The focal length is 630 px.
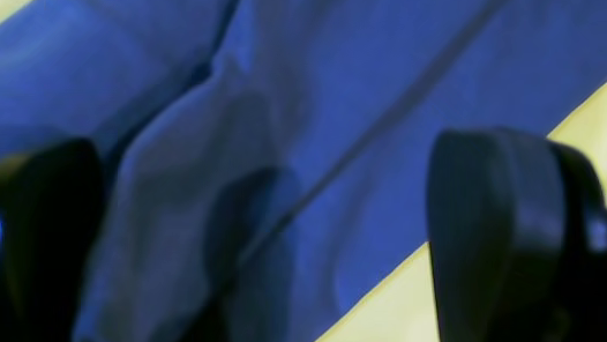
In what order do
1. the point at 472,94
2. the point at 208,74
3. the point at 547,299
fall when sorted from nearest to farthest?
the point at 547,299
the point at 208,74
the point at 472,94

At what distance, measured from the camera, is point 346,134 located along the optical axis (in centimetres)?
19.9

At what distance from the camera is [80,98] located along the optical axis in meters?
0.138

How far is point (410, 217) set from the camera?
0.211 m

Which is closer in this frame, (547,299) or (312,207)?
(547,299)

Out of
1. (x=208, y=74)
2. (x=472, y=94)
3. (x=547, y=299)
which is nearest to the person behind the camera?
(x=547, y=299)

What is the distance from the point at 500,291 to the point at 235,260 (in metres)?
0.111

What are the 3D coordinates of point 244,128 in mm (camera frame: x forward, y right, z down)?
(167, -16, -11)

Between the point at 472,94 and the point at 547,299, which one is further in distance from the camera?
the point at 472,94

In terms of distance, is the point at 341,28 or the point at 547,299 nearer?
the point at 547,299

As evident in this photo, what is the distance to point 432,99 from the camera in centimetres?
21.6

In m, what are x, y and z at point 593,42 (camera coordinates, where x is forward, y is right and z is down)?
(0.256, 0.114, -0.050)

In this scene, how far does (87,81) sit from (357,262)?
0.104 meters

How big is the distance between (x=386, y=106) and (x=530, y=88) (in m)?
0.070

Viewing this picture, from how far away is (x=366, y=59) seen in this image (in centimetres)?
20.0

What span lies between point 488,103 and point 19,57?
159 millimetres

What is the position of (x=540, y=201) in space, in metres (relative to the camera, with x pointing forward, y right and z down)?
(0.079, 0.029, 0.004)

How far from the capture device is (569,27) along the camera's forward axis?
249mm

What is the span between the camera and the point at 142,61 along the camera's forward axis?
15.2 cm

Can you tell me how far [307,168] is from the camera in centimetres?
19.3

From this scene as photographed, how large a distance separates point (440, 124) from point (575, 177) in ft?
0.448

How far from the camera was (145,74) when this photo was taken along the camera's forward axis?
0.494 ft

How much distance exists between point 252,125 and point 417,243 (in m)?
0.077
